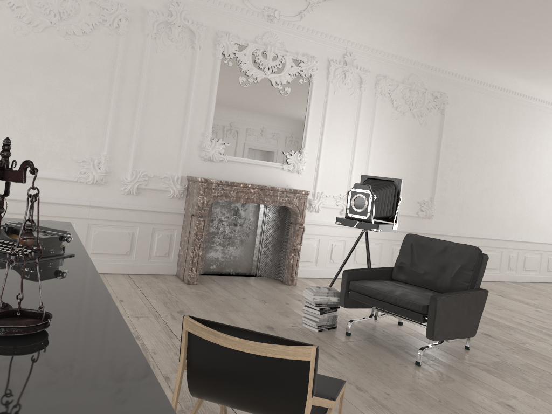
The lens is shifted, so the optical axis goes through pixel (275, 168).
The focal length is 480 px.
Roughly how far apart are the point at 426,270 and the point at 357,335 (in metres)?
0.92

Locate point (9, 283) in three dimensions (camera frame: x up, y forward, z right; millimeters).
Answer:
(-386, 1602, -896)

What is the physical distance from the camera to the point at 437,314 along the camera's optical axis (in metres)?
3.76

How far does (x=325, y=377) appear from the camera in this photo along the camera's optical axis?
2.37 metres

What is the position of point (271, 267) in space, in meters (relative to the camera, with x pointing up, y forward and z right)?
(-1.33, 6.43, -0.05)

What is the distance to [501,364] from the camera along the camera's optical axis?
4.15 m

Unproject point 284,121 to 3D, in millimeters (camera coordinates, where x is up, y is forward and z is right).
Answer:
(655, 6521, 122)

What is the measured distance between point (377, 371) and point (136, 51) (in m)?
4.25

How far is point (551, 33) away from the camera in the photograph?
258 inches

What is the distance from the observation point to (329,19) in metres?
6.66

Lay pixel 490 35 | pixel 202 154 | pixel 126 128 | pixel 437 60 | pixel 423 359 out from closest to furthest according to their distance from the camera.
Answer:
pixel 423 359 → pixel 126 128 → pixel 202 154 → pixel 490 35 → pixel 437 60

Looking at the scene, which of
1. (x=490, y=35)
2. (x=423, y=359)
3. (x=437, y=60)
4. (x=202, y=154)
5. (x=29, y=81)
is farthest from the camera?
(x=437, y=60)

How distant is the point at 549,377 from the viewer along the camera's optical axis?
3.98 metres

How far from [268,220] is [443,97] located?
3640 mm

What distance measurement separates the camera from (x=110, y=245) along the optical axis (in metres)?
5.51

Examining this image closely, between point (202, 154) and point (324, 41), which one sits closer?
point (202, 154)

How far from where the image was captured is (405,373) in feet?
12.0

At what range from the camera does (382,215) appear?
5172 millimetres

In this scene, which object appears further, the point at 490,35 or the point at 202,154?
the point at 490,35

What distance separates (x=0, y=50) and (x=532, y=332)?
6.53m

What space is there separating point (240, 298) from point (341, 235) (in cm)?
231

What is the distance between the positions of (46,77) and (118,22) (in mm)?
1016

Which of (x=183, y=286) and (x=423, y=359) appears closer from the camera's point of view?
(x=423, y=359)
